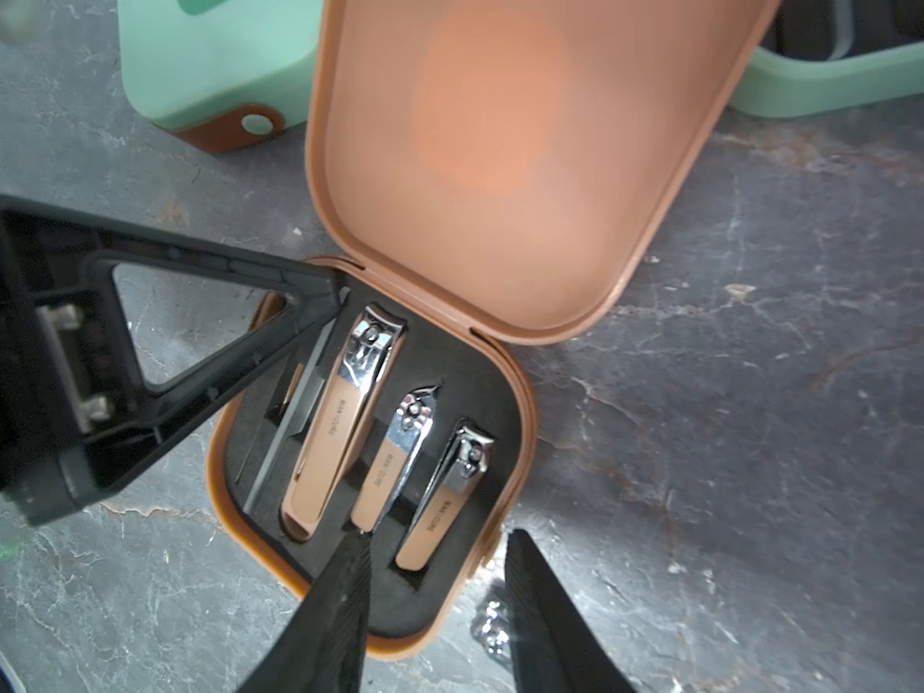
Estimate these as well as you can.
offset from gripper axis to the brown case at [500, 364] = right: 0.7 inches, up: 1.1 inches
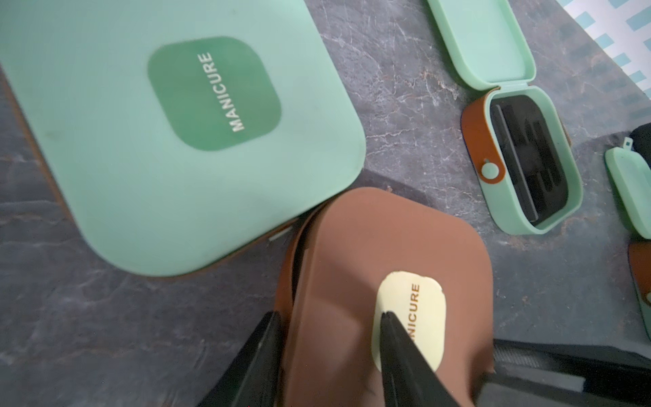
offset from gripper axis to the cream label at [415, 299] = right: 1.6 inches, up: 0.1 inches
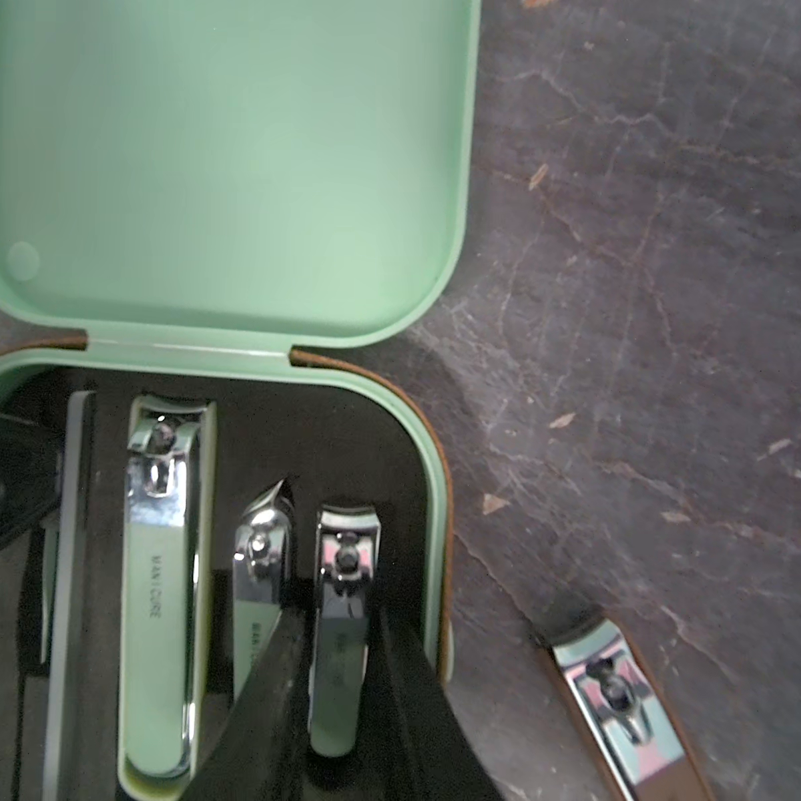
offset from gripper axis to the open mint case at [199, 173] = left: 1.4 inches, up: 3.3 inches
